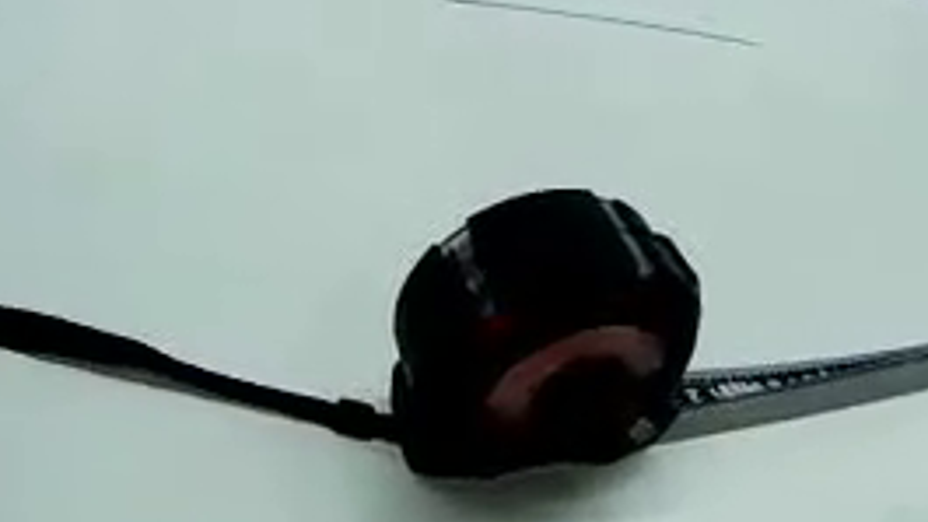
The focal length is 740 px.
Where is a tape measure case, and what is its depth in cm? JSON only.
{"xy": [544, 334], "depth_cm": 17.8}
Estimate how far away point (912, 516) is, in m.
0.253
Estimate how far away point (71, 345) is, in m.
0.196
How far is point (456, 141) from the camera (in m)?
0.360
